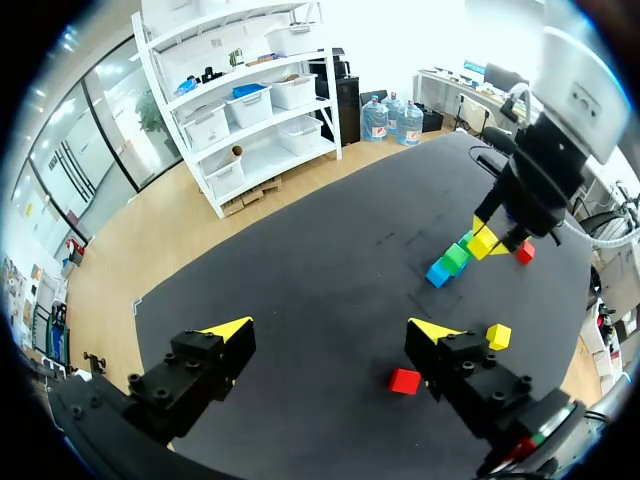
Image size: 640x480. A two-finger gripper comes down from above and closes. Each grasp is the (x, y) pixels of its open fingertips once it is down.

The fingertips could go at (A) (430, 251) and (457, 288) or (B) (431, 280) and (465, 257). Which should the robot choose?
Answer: A

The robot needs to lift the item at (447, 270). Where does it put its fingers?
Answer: [[446, 245], [453, 288]]

